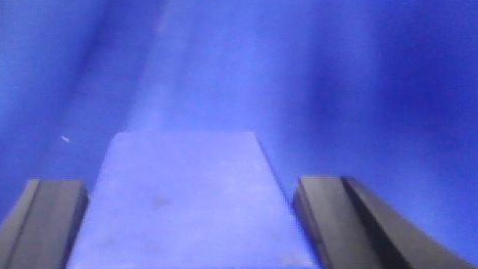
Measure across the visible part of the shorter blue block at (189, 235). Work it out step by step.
Actual span ≈ 3.9 cm
Endpoints: (79, 235), (303, 235)
Apparent span = 303 - 79 = 224 px
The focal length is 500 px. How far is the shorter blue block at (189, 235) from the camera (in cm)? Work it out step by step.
Distance = focal length × actual span / apparent span = 500 × 3.9 / 224 = 8.7 cm
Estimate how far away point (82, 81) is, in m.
0.447
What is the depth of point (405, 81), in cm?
46.0
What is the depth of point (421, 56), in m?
0.480
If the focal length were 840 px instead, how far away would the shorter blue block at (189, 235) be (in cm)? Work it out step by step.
Distance = focal length × actual span / apparent span = 840 × 3.9 / 224 = 14.6 cm
